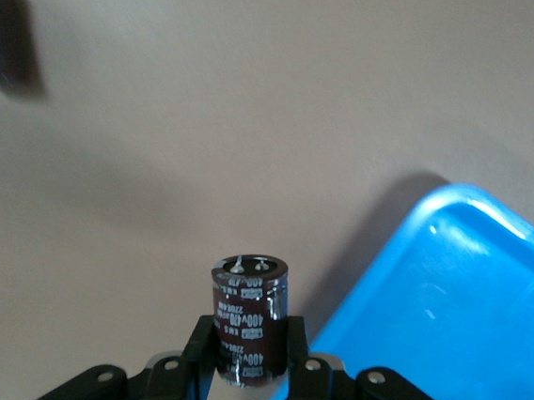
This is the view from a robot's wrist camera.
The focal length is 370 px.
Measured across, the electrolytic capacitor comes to 1.1 in.
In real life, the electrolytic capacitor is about 2.0 in long.
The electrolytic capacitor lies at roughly 5.3 in from the camera.
